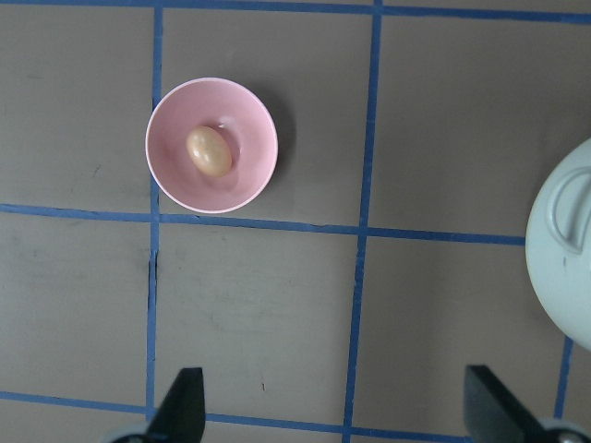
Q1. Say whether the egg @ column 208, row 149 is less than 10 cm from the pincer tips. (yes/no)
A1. No

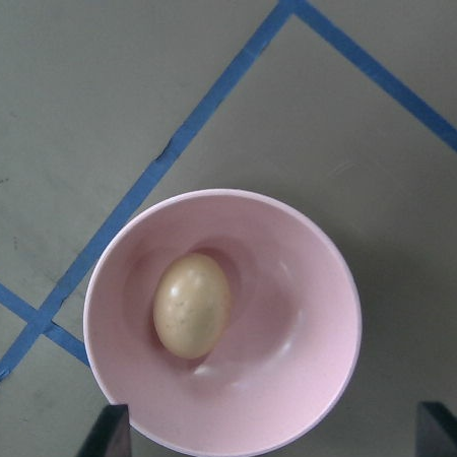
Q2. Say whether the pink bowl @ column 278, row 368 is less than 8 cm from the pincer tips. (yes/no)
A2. No

